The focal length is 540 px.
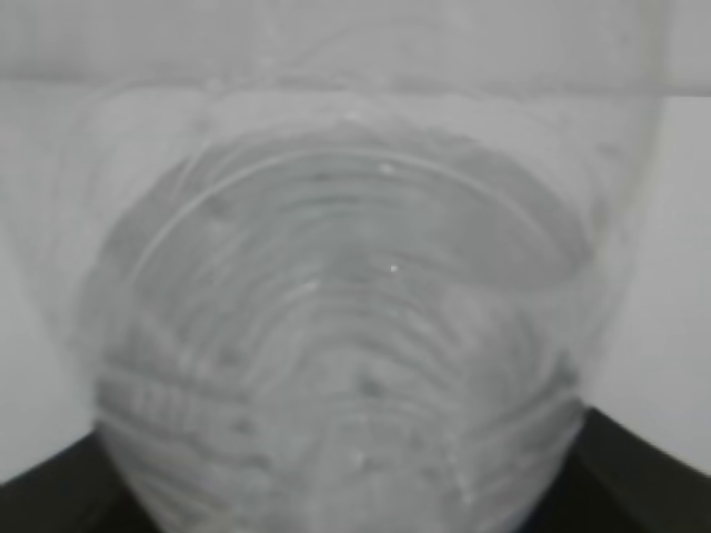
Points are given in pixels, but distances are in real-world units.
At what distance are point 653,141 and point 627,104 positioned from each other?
4.5cm

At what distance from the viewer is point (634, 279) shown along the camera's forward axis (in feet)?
0.806

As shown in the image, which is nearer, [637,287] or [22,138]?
[637,287]

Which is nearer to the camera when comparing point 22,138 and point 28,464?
point 28,464

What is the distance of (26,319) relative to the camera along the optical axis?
0.802 ft

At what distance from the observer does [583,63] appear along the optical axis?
376mm

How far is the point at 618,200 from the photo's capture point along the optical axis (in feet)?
0.947

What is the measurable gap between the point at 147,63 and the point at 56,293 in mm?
216

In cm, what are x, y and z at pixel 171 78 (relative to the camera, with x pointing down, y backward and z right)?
(-12.4, -40.4, -13.7)

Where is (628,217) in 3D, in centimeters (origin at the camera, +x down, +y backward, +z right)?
(-1.5, -27.8, 13.7)

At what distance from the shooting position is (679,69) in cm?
37.3

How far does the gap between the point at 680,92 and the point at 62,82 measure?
0.449 meters

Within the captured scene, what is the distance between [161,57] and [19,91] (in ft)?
0.369

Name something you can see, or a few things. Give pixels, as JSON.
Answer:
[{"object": "clear Nongfu Spring water bottle", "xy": [356, 334]}]

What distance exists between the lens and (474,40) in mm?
371

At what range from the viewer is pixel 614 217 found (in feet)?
0.915

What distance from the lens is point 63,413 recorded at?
0.682 ft
